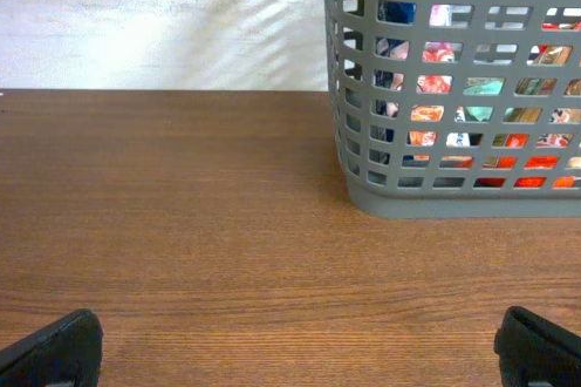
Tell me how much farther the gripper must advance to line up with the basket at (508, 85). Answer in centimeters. 20.0
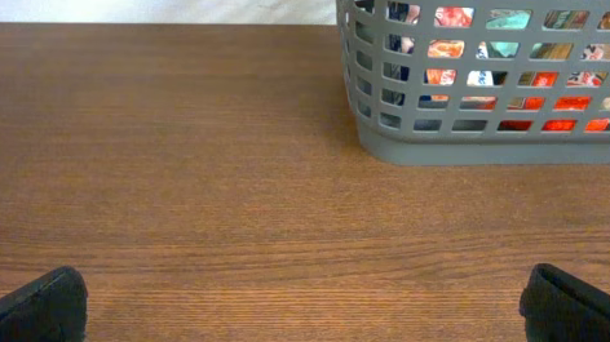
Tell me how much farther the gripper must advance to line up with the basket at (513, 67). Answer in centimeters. 21.2
